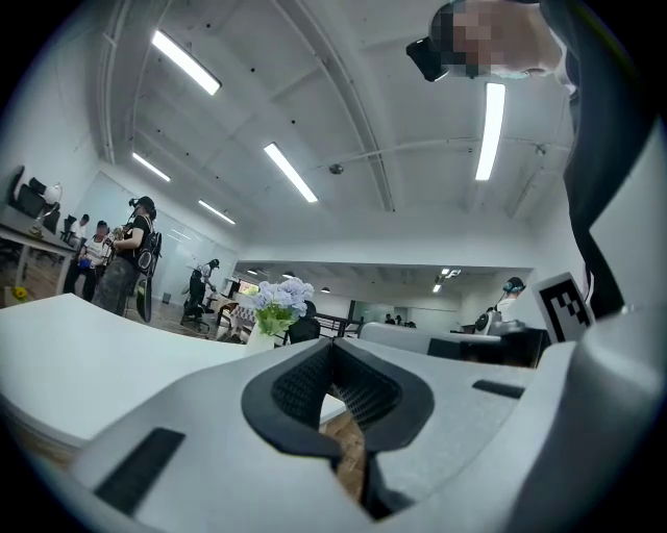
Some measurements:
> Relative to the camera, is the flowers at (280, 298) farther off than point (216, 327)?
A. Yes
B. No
B. No
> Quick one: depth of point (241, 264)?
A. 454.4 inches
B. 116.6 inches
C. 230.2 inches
C. 230.2 inches
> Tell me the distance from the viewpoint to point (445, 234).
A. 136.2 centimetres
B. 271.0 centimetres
B. 271.0 centimetres
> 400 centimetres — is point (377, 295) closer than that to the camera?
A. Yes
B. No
B. No
